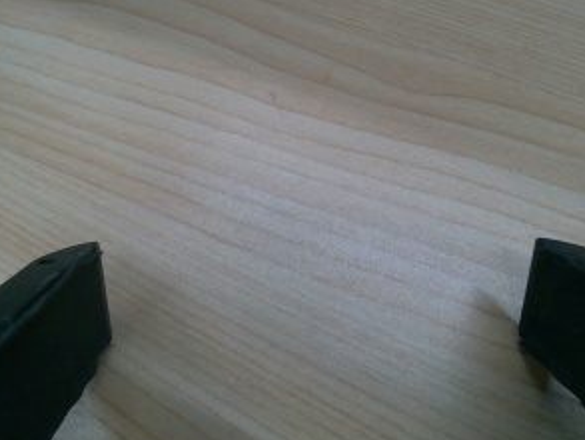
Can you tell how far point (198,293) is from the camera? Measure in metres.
Around 0.101 m.

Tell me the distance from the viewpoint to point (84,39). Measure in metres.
Around 0.137 m.

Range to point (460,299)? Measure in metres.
Around 0.103 m.

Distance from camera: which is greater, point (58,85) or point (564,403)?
Point (58,85).

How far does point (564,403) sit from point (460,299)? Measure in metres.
Around 0.029 m.

